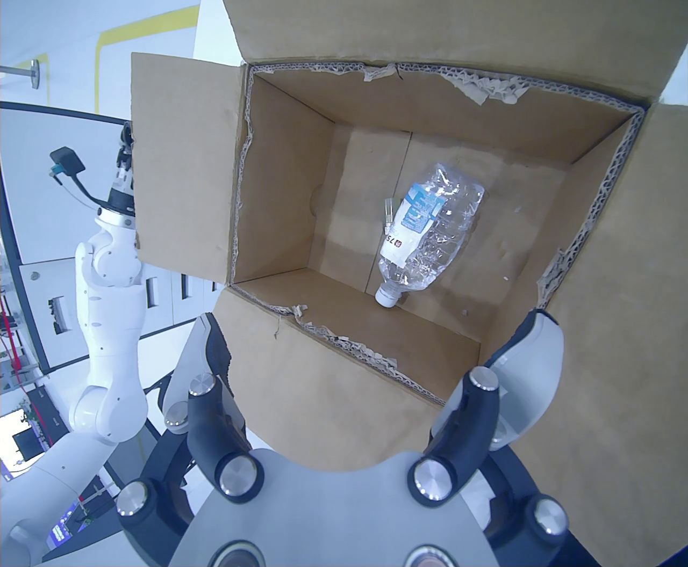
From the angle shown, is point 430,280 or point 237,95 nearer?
point 237,95

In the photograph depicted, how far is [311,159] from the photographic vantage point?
352mm

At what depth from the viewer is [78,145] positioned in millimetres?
581

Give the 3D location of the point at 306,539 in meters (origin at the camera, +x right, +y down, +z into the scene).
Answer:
(-0.006, 0.048, 0.048)

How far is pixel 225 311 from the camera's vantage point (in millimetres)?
313

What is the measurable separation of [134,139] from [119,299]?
1.141 ft

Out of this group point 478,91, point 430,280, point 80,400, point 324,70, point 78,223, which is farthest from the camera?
point 78,223

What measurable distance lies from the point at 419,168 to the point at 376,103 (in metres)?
0.106

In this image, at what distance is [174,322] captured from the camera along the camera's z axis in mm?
1044

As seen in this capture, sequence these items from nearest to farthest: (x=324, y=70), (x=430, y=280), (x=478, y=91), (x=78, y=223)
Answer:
(x=478, y=91)
(x=324, y=70)
(x=430, y=280)
(x=78, y=223)

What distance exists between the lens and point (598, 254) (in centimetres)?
13.7

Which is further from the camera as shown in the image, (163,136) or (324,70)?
(163,136)

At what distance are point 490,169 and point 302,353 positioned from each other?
0.964ft

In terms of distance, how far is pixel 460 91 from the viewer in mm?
169

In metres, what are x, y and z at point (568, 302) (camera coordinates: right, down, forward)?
(0.139, 0.009, 0.150)

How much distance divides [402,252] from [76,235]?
0.862 meters

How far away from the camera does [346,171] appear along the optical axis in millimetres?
374

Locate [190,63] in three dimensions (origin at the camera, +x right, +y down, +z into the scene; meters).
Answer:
(-0.147, -0.223, 0.233)

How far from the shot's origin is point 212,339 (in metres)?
0.100

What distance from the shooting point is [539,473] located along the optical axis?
0.513 ft

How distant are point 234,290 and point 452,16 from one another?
0.313 metres

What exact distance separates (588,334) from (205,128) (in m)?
0.361

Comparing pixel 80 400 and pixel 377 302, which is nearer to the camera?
pixel 377 302
